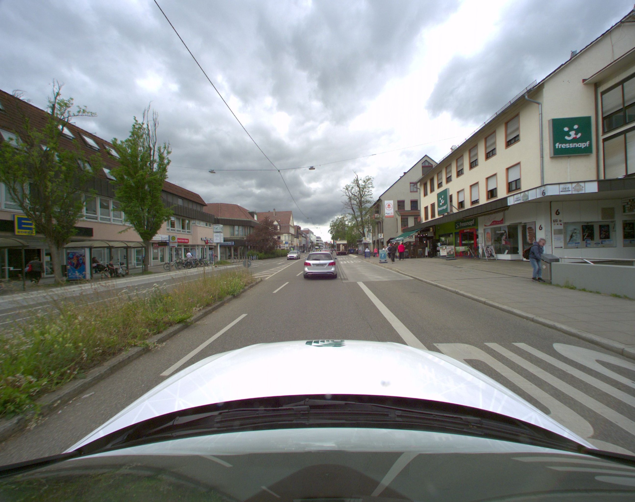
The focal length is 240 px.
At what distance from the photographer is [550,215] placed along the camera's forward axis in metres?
12.8

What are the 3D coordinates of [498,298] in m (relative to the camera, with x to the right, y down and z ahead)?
(4.71, 1.28, 6.33)

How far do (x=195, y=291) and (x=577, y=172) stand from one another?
1921 cm

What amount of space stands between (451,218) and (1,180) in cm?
3142

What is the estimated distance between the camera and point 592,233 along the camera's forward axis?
41.5 feet

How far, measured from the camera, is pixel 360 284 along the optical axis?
1021cm

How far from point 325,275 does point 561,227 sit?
12.8 m

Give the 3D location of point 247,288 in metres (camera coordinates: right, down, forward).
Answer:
(-2.95, 1.53, 9.44)

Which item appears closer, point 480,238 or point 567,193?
point 567,193

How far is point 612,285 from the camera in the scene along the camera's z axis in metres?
6.15

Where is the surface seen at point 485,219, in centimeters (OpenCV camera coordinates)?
(1222, -224, 1778)

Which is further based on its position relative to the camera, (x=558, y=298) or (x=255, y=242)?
(x=255, y=242)

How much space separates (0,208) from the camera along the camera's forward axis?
1529cm

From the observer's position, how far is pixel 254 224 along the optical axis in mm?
52473

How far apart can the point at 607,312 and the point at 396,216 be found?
38991mm

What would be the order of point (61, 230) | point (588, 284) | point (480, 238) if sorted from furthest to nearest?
point (480, 238) → point (61, 230) → point (588, 284)

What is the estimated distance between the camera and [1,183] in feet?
50.6

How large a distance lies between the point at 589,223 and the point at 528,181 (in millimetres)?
3588

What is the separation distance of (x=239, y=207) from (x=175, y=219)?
18.9 meters

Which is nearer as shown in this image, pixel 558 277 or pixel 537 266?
pixel 558 277

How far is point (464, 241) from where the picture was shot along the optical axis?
2150 centimetres

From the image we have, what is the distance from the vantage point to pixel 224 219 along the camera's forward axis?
154 feet

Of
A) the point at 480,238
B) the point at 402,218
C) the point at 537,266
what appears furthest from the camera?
the point at 402,218
